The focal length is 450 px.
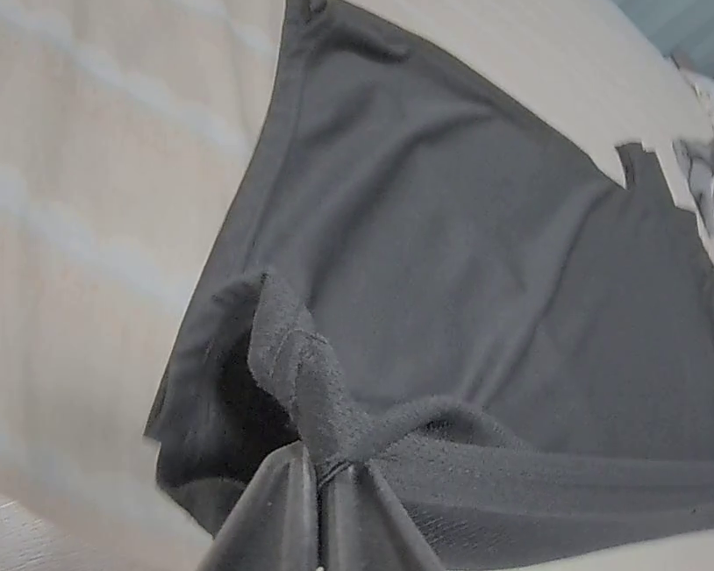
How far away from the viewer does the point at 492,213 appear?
0.279 m

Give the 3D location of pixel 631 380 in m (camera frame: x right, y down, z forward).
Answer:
(0.206, 0.075, 0.317)

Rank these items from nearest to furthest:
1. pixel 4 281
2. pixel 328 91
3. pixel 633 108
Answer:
pixel 4 281 < pixel 328 91 < pixel 633 108

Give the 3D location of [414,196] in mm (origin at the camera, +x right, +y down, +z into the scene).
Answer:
(31, -48, 244)

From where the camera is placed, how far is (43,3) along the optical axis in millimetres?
161

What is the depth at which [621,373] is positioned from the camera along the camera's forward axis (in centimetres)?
31.1

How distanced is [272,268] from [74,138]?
0.318 ft

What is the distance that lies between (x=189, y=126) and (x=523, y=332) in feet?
0.679

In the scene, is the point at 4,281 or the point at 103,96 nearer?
the point at 4,281

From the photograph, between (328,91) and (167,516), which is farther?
(328,91)

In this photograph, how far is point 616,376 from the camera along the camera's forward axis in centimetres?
30.5

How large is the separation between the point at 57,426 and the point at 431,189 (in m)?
0.212

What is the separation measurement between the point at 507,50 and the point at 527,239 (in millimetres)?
251

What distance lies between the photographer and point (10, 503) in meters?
0.121

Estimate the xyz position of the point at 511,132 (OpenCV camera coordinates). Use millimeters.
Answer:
(124, -118, 340)

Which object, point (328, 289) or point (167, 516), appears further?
point (328, 289)

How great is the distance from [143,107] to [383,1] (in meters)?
0.244

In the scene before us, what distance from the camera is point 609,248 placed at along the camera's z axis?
362 mm

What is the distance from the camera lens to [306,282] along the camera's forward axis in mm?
190

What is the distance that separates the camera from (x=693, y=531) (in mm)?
304

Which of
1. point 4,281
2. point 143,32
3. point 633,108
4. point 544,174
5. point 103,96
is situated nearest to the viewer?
point 4,281

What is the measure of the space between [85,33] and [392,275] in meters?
0.187

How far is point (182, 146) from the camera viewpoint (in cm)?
18.4
